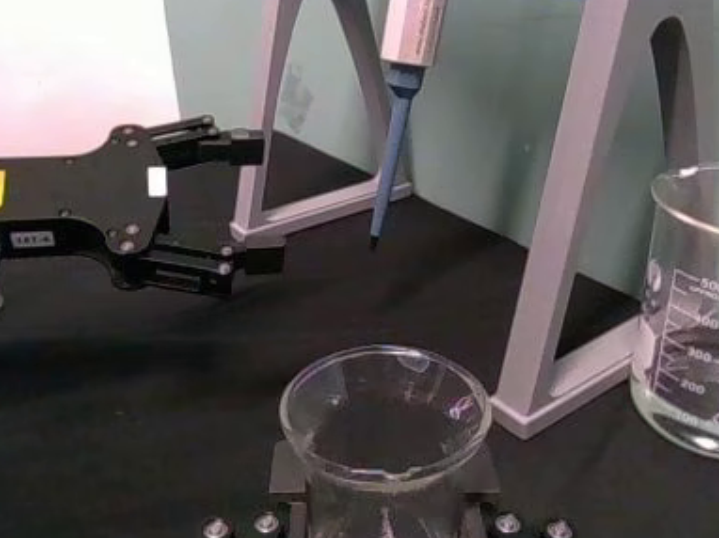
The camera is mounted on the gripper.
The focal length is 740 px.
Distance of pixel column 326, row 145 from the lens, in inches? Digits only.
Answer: 30.2
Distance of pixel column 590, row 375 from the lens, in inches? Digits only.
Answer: 15.4
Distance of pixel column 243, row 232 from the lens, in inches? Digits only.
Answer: 22.5
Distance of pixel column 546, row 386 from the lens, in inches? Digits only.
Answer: 14.5
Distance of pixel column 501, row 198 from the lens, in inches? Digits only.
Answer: 22.5
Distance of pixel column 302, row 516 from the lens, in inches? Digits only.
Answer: 6.0
